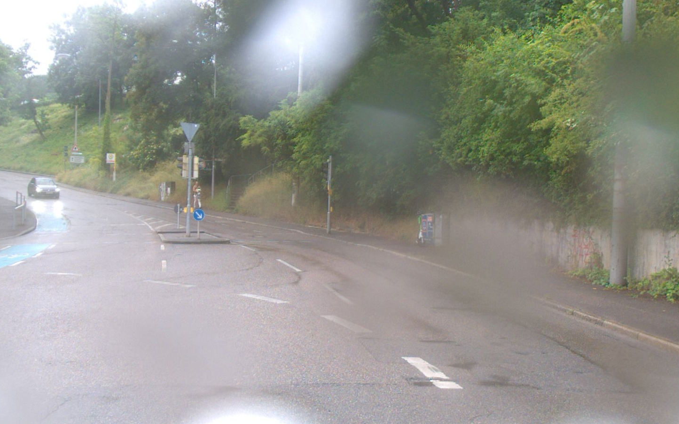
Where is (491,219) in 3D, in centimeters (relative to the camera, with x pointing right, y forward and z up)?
(465, 2340, -24)

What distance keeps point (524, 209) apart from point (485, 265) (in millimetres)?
2494

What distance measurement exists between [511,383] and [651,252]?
864 cm

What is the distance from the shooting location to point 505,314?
12074 millimetres

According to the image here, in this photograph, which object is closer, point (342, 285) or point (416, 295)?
point (416, 295)

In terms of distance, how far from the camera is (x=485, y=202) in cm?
2351

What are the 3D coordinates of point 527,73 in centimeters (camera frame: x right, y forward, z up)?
(462, 1879, 324)

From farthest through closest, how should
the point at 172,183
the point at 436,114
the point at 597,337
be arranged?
the point at 172,183 > the point at 436,114 > the point at 597,337

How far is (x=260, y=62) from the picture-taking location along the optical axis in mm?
53635

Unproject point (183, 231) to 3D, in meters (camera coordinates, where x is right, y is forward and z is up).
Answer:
(-6.76, 32.54, -0.80)

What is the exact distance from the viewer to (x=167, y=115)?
54440 mm

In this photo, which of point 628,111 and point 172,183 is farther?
point 172,183

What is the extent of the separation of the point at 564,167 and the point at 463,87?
4.04 metres

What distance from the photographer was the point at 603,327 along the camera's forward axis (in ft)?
35.7

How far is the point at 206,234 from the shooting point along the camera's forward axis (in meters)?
32.1

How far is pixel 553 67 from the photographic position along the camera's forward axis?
19122 mm

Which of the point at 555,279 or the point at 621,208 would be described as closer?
the point at 621,208

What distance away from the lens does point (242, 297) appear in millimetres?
13254

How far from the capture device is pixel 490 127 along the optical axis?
20246mm

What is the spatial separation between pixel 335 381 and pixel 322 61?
27851mm

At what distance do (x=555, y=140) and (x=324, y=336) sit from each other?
10167 millimetres

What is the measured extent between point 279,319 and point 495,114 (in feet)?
37.3

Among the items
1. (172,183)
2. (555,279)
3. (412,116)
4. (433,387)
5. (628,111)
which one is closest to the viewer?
(433,387)
